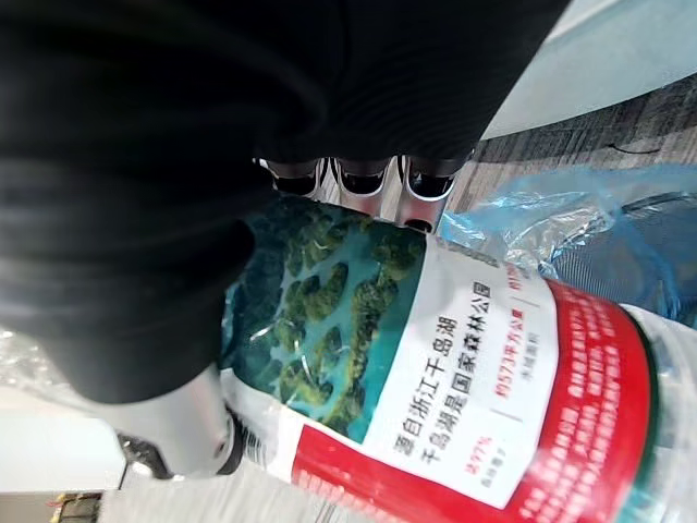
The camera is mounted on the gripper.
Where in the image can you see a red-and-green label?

x=435, y=382

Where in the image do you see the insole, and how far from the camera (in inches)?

This photo doesn't show any insole.

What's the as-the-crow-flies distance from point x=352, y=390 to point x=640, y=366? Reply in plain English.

Best guess: 2.7 inches.

